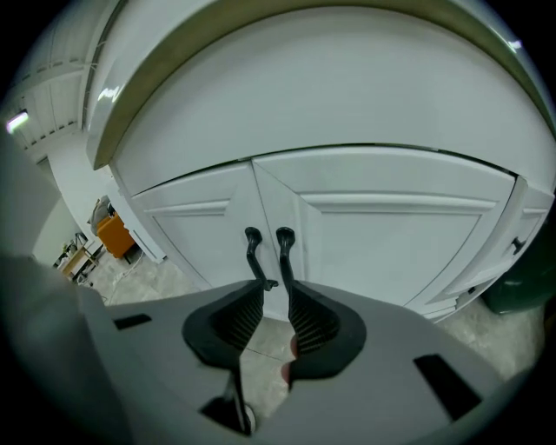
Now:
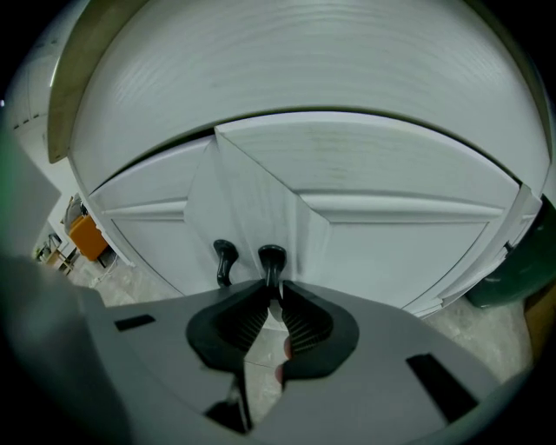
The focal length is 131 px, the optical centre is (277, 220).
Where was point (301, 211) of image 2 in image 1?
[301, 204]
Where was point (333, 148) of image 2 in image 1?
[315, 165]
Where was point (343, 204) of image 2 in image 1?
[327, 199]
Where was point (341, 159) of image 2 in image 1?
[321, 171]
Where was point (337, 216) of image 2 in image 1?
[325, 207]
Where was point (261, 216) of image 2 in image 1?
[276, 208]
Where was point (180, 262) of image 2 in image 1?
[213, 249]
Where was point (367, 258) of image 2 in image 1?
[356, 241]
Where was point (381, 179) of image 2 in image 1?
[351, 181]
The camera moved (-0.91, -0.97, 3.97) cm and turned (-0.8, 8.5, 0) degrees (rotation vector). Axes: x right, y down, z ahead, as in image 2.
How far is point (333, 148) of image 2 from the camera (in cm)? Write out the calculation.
In image 1: (315, 165)
Lens distortion: too large to triangulate
Depth ~ 5.8 cm
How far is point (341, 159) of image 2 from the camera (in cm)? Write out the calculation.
In image 1: (321, 171)
Lens distortion: too large to triangulate
Depth ~ 6.1 cm
